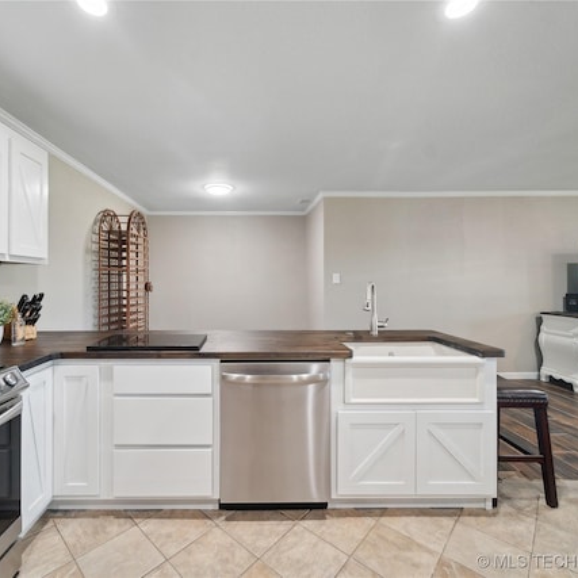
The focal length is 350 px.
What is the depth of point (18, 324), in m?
2.201
